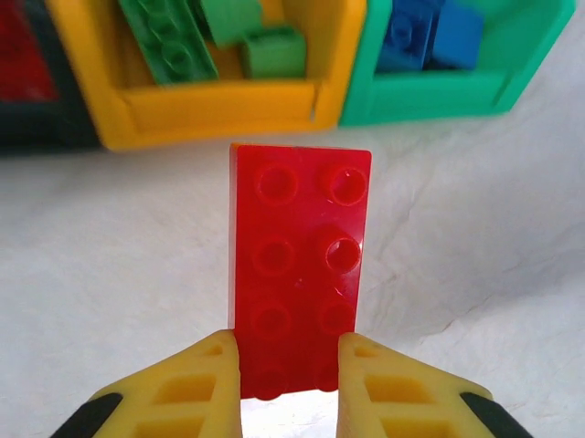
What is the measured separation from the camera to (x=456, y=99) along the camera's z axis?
21.1cm

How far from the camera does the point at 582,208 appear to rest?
0.282 m

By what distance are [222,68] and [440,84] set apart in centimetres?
12.4

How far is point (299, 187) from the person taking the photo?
0.267 feet

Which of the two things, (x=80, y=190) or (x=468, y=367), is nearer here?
(x=80, y=190)

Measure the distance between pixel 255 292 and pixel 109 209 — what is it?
0.148 meters

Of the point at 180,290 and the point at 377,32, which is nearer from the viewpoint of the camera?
the point at 377,32

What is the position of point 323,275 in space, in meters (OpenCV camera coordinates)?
(0.009, 0.013, 0.086)

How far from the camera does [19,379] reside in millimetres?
185

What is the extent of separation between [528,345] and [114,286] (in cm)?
28.9

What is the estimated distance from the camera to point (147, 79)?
0.656 ft

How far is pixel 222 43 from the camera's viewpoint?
19.1 centimetres

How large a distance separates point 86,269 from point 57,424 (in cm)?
8.3

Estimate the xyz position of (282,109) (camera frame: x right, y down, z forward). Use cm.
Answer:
(-0.2, -5.7, 18.4)

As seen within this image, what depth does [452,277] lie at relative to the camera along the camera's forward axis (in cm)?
25.0

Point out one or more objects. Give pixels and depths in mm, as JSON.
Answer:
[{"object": "pale marbled table", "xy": [101, 265], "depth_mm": 196}, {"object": "orange-yellow container", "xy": [219, 114], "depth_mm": 176}, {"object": "black container", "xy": [41, 137], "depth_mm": 161}, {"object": "green container", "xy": [430, 91], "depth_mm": 200}, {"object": "red lego", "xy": [300, 255], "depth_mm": 85}]

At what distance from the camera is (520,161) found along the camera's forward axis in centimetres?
26.9

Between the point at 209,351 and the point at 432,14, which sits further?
the point at 432,14
